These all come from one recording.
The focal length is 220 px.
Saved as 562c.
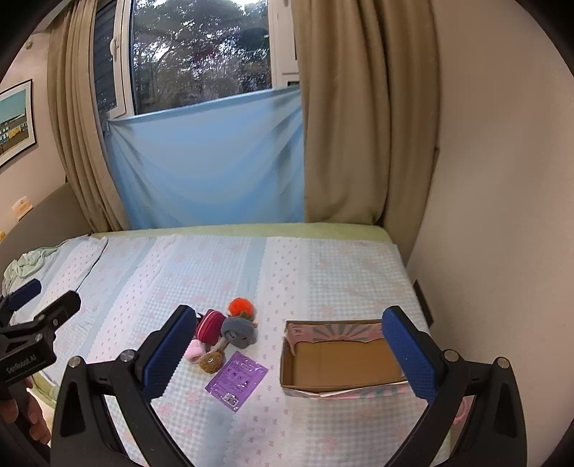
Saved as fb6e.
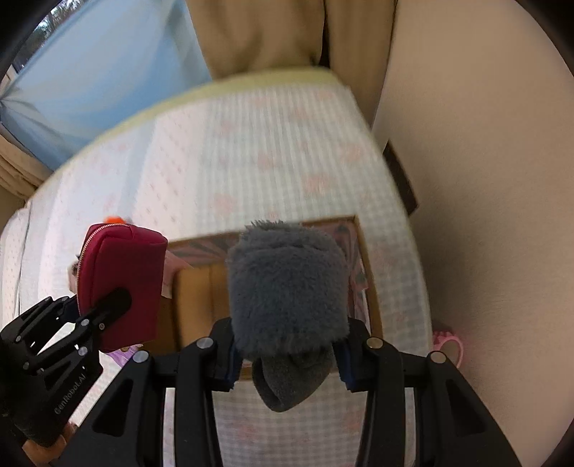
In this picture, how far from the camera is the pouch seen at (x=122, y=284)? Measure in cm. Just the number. 12.5
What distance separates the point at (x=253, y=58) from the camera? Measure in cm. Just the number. 48.0
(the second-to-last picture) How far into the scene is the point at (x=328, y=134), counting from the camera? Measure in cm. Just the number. 76.5
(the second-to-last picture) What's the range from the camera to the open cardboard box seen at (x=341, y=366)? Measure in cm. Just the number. 48.2
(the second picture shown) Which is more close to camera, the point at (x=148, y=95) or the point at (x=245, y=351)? point at (x=245, y=351)
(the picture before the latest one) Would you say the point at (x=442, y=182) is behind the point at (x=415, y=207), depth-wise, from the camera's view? no
